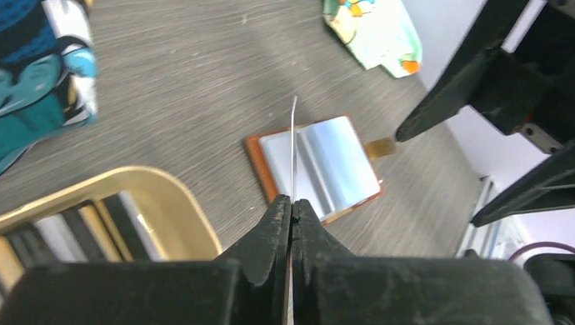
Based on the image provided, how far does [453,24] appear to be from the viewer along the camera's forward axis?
585 mm

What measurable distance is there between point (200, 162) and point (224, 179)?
2.5 cm

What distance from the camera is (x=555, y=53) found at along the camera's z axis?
216mm

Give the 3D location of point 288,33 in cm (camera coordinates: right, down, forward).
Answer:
(0.2, -15.4, 42.9)

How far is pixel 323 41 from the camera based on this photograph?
47.3 cm

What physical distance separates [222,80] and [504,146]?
1.749ft

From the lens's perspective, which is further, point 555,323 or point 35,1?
point 555,323

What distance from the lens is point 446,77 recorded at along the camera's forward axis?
0.229m

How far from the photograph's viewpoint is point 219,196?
295 millimetres

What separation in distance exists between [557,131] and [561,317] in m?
0.223

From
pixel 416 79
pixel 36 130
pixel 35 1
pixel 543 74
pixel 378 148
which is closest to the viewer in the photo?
pixel 35 1

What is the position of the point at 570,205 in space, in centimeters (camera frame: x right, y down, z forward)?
(17.6, 2.7, 21.8)

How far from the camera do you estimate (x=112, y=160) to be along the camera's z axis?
251 millimetres

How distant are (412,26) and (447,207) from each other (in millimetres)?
306

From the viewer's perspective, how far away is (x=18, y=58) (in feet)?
0.364

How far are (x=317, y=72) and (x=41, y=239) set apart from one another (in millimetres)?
338

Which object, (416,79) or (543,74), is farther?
(416,79)

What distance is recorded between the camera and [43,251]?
18.5cm

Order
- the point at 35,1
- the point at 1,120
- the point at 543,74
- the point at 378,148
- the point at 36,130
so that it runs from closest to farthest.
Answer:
the point at 35,1
the point at 1,120
the point at 36,130
the point at 543,74
the point at 378,148

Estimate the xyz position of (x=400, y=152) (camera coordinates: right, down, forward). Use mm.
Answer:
(158, -13, 499)

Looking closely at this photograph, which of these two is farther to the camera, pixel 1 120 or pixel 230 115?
pixel 230 115

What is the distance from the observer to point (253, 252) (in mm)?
86

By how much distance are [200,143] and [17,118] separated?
167mm
